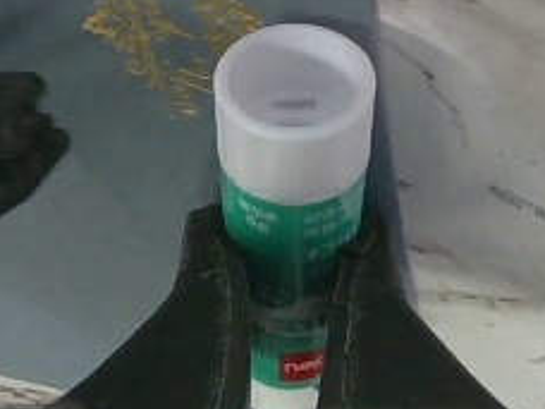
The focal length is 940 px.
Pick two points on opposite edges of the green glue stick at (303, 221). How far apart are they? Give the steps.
True size ~ 1.8 cm
Edges: (225, 221), (359, 221)
Size in the image = 359 - 225 = 134 px
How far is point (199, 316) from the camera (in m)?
0.10
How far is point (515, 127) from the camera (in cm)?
12.8
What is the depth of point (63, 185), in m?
0.17
